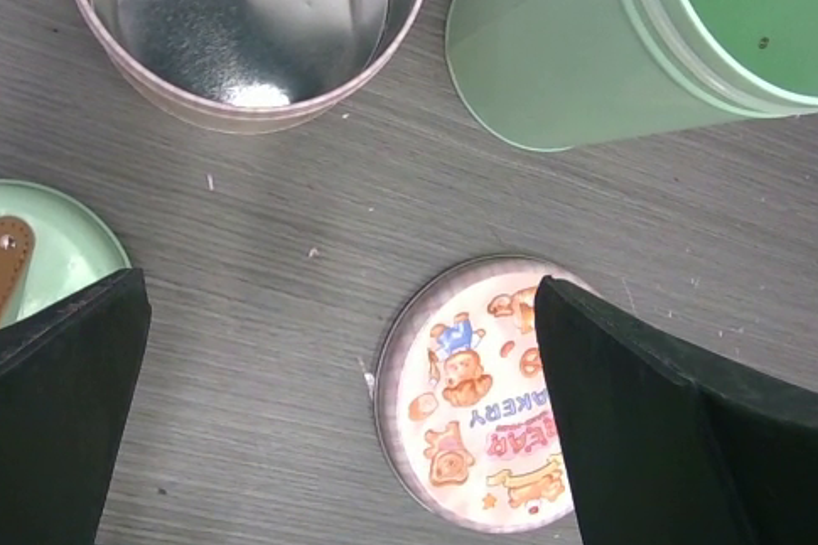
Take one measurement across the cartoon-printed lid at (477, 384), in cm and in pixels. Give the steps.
Real size ≈ 12.8 cm
Opposite edges: (469, 527), (485, 258)
Size in pixels = √((485 - 469)² + (527 - 258)²) = 269 px
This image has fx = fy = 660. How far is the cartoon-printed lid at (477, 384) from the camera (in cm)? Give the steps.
Distance = focal length · real size / size in pixels = 660 · 12.8 / 269 = 31.4 cm
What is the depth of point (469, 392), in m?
0.310
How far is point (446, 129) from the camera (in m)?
0.321
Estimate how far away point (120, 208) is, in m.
0.288
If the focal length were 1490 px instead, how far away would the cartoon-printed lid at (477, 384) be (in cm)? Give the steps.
Distance = focal length · real size / size in pixels = 1490 · 12.8 / 269 = 70.9 cm
